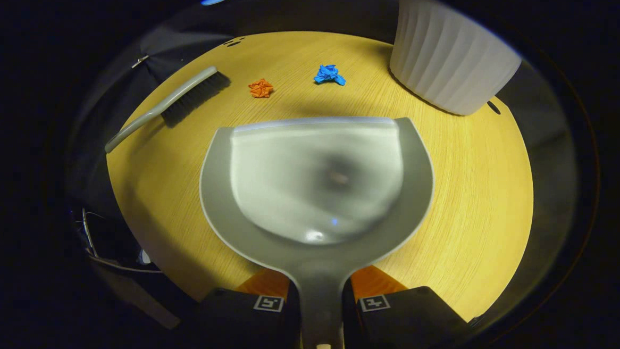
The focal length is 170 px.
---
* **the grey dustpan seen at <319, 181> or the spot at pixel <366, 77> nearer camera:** grey dustpan seen at <319, 181>
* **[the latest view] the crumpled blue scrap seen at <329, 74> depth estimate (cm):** 20.6
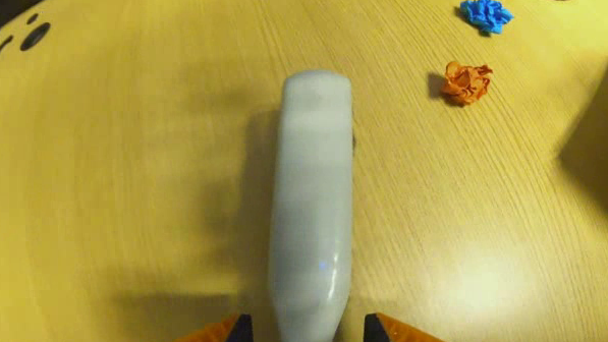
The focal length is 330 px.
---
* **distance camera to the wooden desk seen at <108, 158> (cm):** 21.2
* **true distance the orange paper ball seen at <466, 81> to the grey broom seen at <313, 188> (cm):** 14.3
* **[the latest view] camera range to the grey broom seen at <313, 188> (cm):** 13.3
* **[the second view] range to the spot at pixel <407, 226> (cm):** 18.2
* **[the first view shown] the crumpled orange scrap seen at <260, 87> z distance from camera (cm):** 21.3
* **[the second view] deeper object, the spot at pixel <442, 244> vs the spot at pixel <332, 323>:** spot at pixel <442, 244>
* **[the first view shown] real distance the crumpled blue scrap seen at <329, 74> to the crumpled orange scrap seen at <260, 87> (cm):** 10.2
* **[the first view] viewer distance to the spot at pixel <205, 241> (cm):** 15.7
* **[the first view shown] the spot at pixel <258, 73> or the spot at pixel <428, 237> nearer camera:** spot at pixel <428, 237>
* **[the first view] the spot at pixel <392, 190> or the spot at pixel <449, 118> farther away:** spot at pixel <449, 118>
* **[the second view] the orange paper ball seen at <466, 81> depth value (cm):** 19.2
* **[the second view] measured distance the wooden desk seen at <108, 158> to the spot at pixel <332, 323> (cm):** 19.9
